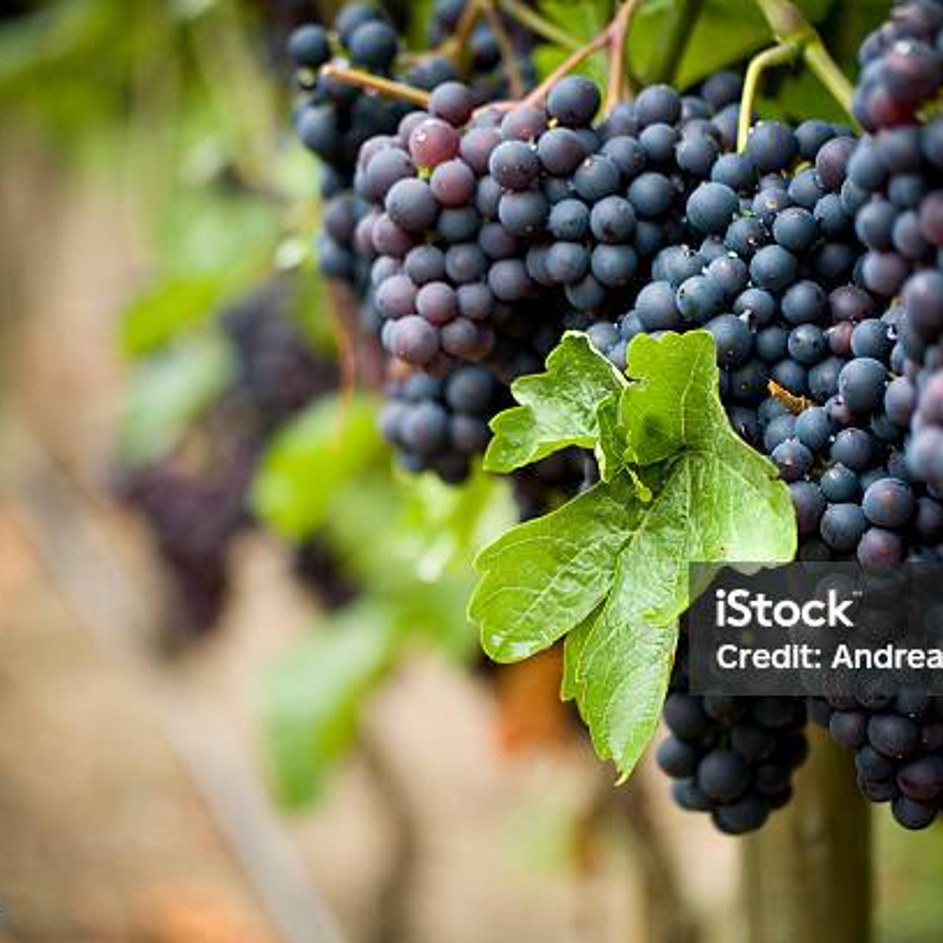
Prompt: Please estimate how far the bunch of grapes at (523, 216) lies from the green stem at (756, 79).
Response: The distance is about 7.1 cm.

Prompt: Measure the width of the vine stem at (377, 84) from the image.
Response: 0.4 cm

